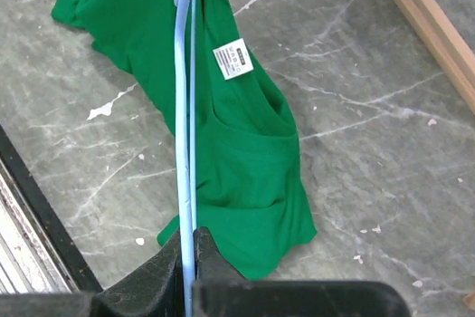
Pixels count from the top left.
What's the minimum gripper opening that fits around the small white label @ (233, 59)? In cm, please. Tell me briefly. The estimated width of the small white label @ (233, 59) is 2.9 cm.
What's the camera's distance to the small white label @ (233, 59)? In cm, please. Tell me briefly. The small white label @ (233, 59) sits 34.5 cm from the camera.
